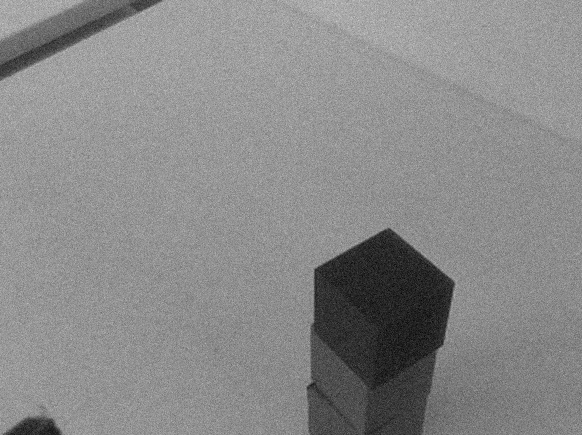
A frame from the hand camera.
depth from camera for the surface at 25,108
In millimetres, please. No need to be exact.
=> Roughly 758 millimetres.
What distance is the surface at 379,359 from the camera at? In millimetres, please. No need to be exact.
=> Somewhere near 417 millimetres.
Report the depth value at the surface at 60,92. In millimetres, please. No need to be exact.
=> Approximately 779 millimetres.
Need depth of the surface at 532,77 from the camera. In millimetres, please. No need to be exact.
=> Roughly 736 millimetres from the viewpoint.
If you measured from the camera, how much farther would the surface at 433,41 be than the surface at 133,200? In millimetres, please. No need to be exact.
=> The surface at 433,41 is farther by 121 millimetres.
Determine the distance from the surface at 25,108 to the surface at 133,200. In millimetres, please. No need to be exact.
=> Around 165 millimetres.
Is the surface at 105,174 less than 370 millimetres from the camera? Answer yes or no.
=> no
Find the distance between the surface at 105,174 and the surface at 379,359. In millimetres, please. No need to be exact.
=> Approximately 355 millimetres.
